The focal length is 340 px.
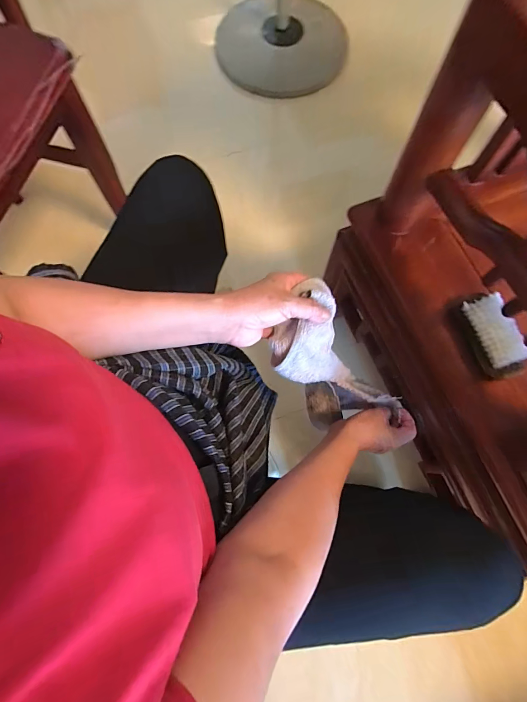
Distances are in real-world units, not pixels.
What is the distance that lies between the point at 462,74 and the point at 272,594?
1.681 ft

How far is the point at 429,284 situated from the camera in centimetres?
54.0

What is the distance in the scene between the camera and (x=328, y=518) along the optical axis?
30.8cm

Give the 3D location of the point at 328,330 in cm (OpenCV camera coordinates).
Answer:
(7.4, -1.9, 39.0)

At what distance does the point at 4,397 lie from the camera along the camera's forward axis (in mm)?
156

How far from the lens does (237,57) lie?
1.354 metres

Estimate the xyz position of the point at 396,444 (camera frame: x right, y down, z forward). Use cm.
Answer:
(18.9, 13.8, 46.9)

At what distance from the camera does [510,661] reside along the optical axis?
28.82 inches

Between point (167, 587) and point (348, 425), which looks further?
point (348, 425)

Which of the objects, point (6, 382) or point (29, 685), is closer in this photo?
point (29, 685)

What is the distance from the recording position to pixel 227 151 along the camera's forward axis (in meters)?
1.199

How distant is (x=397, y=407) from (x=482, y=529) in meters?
0.194

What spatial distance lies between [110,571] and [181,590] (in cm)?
4.3

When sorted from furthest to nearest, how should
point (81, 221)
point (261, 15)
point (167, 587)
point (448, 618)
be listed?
point (261, 15) > point (81, 221) > point (448, 618) > point (167, 587)

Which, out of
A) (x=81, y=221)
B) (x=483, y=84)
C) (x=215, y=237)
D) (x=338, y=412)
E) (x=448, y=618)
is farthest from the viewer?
(x=81, y=221)

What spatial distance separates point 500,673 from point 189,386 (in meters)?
1.027

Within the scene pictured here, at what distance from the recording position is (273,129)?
1.558 metres

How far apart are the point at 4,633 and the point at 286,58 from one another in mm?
1710

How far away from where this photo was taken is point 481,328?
1.553 ft

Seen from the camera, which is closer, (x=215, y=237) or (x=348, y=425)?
(x=348, y=425)

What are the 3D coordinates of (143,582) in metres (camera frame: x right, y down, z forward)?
(-0.054, 0.106, 0.140)

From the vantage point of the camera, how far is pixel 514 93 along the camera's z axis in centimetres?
34.4

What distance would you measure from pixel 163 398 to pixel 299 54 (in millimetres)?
1520
